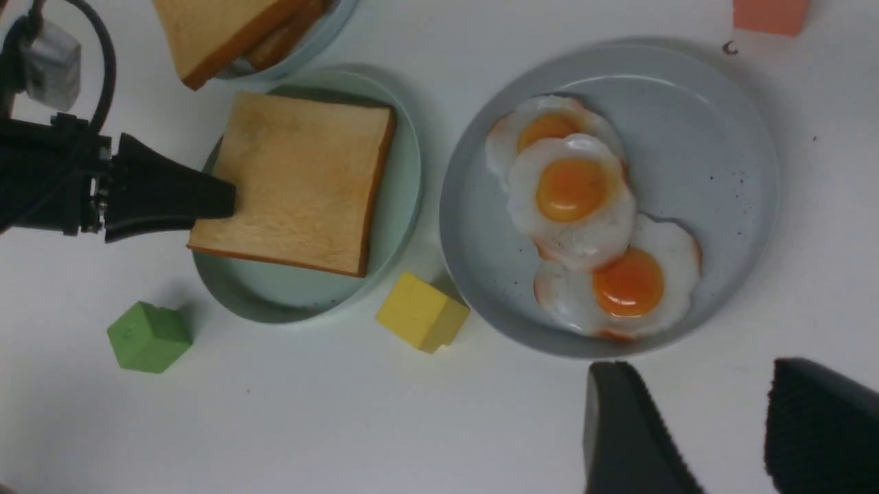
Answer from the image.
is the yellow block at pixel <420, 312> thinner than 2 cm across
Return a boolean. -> False
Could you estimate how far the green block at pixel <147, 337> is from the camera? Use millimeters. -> 425
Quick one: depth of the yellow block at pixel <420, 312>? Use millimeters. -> 350
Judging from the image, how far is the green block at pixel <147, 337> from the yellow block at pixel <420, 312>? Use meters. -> 0.205
